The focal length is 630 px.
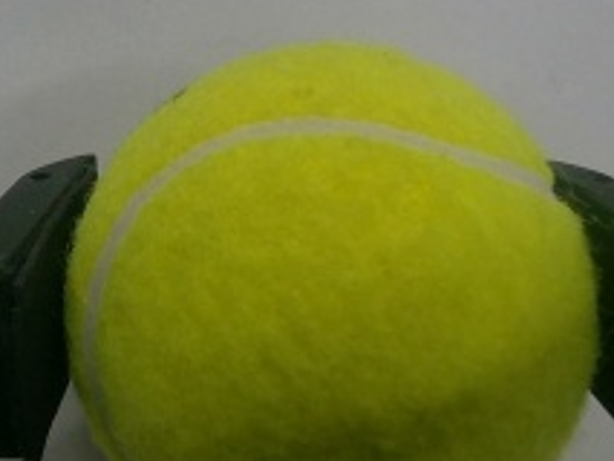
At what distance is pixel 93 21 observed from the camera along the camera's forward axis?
5.05 inches

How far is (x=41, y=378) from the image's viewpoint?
0.239 ft

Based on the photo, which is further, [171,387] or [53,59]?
[53,59]

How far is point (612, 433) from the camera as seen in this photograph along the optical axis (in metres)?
0.129

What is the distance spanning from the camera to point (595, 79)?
152mm

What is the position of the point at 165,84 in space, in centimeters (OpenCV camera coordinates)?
(-3.0, -3.1, 12.8)

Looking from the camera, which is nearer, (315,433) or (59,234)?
(315,433)

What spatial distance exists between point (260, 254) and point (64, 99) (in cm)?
8.6

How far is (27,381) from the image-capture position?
6.9cm

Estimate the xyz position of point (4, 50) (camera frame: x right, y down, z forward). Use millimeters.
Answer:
(-63, -37, 122)

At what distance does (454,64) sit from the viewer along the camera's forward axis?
0.475 ft

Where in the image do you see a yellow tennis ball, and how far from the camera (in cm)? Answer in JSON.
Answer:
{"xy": [332, 289], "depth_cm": 5.5}

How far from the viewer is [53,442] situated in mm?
106

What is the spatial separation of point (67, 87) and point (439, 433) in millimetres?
100

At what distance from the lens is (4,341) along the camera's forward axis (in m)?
0.066

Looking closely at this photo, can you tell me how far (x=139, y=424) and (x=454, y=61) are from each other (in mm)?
114

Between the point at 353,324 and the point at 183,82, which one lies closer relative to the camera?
the point at 353,324
